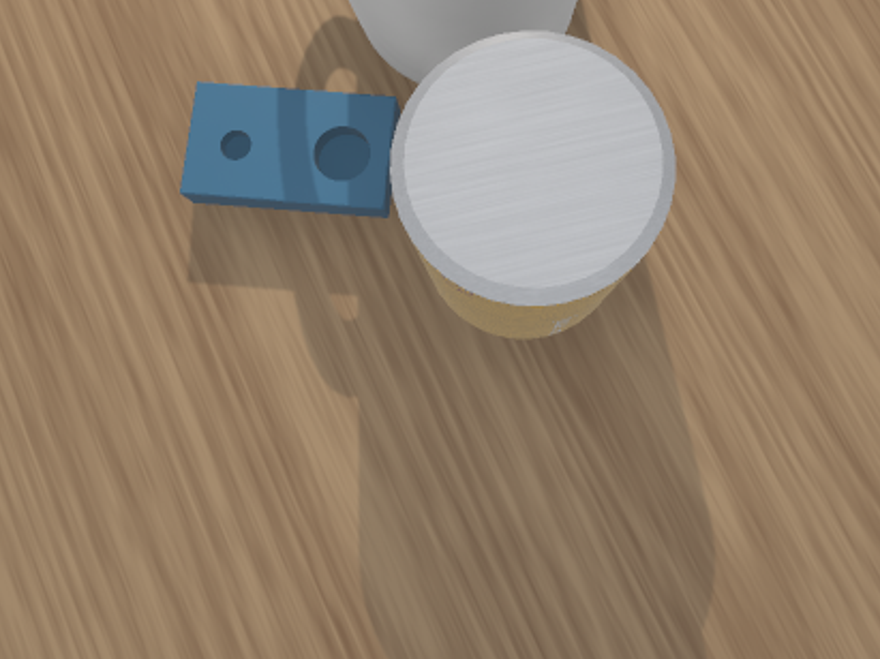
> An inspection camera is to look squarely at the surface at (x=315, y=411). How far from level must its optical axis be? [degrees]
90
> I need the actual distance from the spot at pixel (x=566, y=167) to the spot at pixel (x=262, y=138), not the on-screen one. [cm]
14.8
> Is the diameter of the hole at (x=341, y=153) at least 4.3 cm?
no
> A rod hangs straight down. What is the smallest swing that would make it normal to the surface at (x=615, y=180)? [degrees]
0
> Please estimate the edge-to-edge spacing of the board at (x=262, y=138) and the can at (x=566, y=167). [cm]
1.5
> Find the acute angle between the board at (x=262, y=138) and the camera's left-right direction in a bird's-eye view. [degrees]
5
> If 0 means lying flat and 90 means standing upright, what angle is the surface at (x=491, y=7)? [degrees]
87
